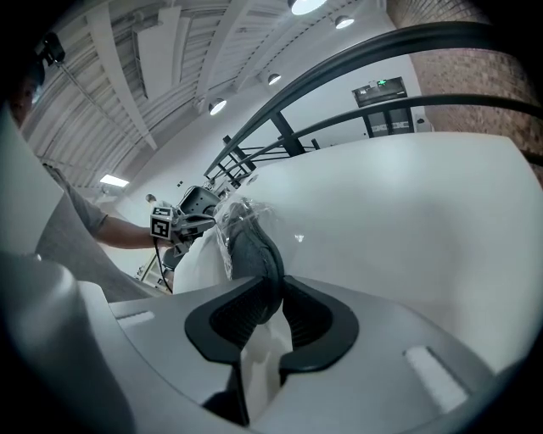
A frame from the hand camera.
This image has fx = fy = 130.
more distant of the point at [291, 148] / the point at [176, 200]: point at [176, 200]
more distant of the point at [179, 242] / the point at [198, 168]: point at [198, 168]
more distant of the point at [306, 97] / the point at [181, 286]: point at [306, 97]
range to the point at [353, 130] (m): 3.8
